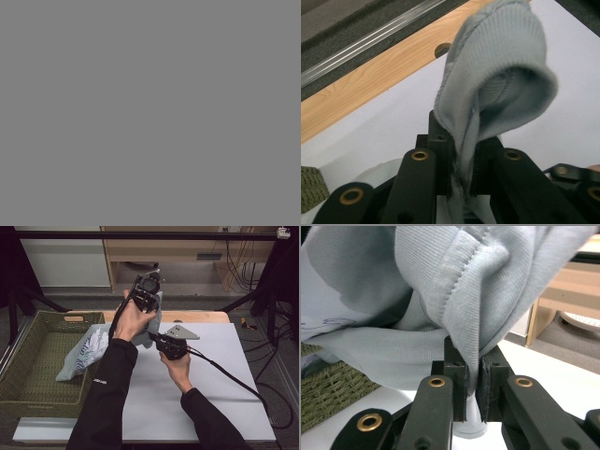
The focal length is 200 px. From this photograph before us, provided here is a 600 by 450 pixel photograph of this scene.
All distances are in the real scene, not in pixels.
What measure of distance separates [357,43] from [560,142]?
1183mm

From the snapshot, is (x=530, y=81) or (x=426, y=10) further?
(x=426, y=10)

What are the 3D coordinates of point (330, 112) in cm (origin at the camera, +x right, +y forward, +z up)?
(-24.4, 39.1, -0.1)

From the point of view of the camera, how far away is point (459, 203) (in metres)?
0.088

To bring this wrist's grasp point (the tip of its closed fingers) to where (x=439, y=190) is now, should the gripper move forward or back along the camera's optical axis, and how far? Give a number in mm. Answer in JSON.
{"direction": "back", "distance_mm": 33}

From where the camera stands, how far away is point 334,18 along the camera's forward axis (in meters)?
1.204

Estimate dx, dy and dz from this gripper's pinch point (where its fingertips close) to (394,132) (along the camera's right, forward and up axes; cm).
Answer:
(-10.0, 24.3, -2.8)

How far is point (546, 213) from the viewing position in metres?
0.051

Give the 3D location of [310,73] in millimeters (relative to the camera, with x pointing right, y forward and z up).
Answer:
(-816, 1106, 225)

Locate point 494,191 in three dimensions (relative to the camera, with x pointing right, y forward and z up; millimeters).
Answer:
(15, 73, -28)

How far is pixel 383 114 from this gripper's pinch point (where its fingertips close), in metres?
0.282

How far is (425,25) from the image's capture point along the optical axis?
121.5 cm

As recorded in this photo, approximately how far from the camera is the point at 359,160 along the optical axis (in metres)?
0.340

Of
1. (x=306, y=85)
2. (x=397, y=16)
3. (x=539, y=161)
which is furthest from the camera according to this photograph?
(x=397, y=16)

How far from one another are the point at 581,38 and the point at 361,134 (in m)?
0.460

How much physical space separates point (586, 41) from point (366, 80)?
0.446 metres

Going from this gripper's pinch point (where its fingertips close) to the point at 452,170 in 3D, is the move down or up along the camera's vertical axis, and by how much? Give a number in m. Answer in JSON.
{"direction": "down", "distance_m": 0.017}

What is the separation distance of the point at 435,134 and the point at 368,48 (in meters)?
1.258

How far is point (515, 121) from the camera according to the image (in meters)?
0.084

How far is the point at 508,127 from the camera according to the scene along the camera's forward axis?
8.5 cm

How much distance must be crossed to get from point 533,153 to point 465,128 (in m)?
0.302

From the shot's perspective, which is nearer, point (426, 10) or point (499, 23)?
point (499, 23)

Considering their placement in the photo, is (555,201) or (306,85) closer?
(555,201)

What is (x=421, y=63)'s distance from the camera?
425 mm

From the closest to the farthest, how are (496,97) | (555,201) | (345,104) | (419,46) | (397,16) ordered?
(555,201) < (496,97) < (345,104) < (419,46) < (397,16)

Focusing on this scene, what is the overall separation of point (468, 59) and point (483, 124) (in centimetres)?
2.9

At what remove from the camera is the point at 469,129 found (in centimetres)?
7.7
